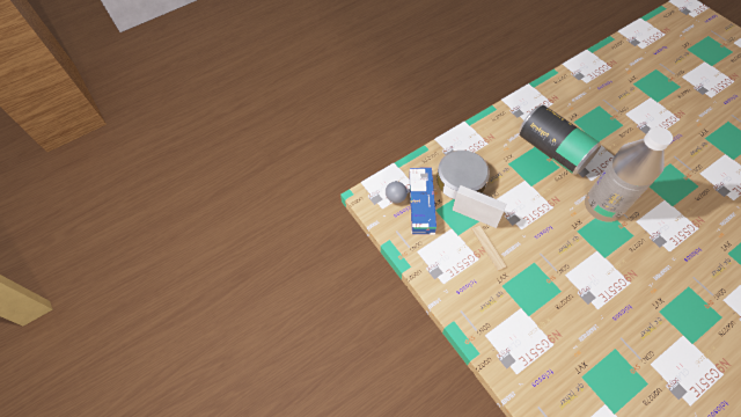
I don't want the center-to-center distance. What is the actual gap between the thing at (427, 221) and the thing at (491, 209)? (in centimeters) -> ~3 cm
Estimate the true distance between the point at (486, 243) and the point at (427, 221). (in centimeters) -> ~10 cm
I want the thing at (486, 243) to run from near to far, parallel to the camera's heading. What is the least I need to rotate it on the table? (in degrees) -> ~22°
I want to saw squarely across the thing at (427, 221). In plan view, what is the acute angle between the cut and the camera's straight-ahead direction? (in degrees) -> ~90°
